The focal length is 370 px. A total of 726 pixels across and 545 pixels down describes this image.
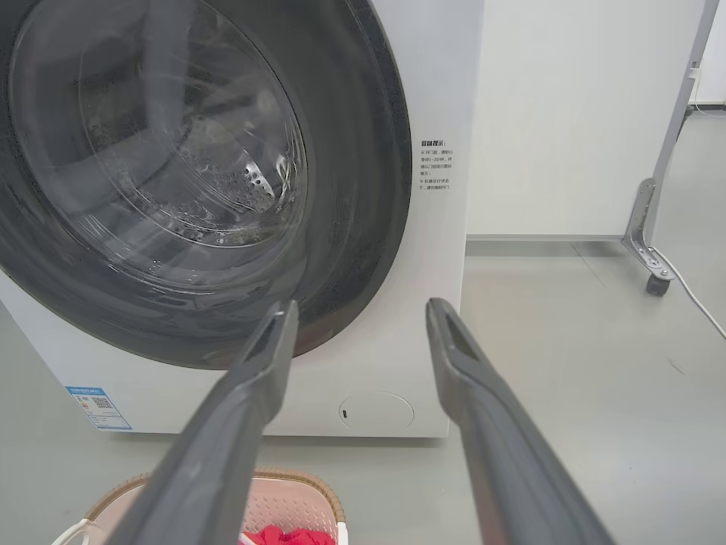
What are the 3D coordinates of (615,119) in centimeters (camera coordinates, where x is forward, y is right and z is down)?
(88.6, 60.7, -36.9)

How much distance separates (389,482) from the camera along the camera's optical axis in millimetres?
561

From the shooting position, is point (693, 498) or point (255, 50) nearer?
point (255, 50)

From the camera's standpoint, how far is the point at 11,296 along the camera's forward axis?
0.498 metres

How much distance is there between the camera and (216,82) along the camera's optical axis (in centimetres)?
38.2

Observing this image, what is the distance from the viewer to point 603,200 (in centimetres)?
99.6

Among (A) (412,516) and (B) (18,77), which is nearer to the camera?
(B) (18,77)

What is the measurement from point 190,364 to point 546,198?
0.950m

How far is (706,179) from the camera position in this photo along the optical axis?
5.372ft

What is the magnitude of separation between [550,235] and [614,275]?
0.214 meters

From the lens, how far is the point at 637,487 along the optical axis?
20.14 inches

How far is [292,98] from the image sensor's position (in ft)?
1.158

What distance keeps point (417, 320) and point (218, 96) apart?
33.4cm

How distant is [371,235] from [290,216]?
9.7 cm

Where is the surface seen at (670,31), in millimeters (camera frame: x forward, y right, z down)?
(782, 660, -520)

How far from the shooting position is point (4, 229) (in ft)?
1.387

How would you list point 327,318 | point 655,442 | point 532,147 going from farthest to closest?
point 532,147
point 655,442
point 327,318
